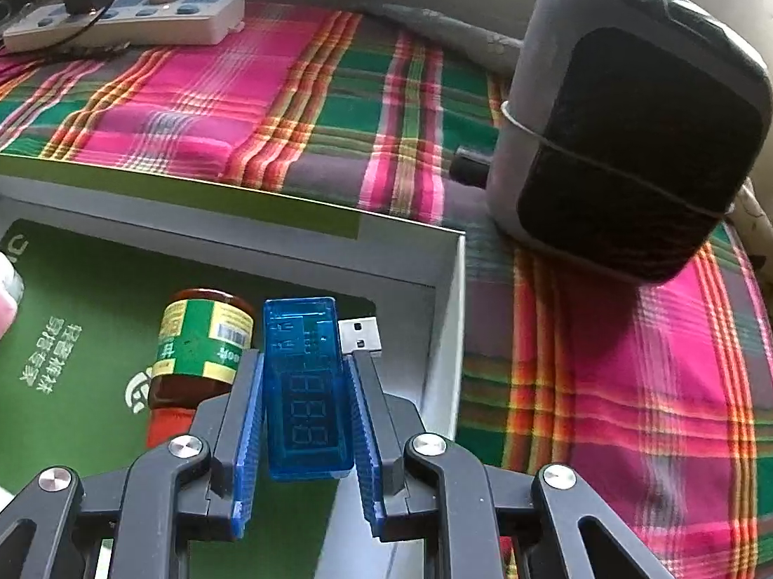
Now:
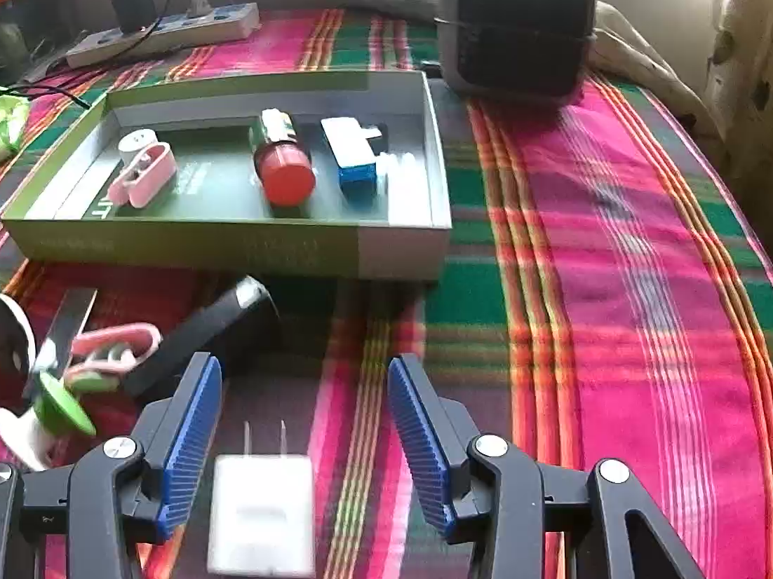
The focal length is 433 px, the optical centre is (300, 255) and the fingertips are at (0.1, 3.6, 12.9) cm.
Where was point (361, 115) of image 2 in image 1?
[338, 270]
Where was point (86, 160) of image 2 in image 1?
out of view
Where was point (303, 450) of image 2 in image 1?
out of view
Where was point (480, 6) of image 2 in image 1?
[587, 117]
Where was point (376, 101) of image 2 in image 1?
[367, 257]
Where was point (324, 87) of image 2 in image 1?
[290, 221]
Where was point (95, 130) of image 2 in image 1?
out of view
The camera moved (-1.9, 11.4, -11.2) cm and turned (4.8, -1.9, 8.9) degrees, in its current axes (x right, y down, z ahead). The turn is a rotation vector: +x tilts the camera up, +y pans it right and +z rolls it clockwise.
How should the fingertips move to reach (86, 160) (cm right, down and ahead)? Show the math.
In image 1: out of view, so can't triangulate
Depth ≈ 28.4 cm
Right of the camera ≈ -15.7 cm
Down from the camera ≈ -7.0 cm
Offset = (right, down, depth) - fingertips = (-15.7, -7.0, 28.4) - (0.1, 3.6, 12.9) = (-15.8, -10.6, 15.5) cm
Between the fingers? no
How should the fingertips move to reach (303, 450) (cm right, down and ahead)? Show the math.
In image 1: out of view, so can't triangulate
Depth ≈ 14.6 cm
Right of the camera ≈ 0.1 cm
Down from the camera ≈ 7.1 cm
Offset = (right, down, depth) - fingertips = (0.1, 7.1, 14.6) - (0.1, 3.6, 12.9) = (0.0, 3.5, 1.7) cm
Between the fingers? no
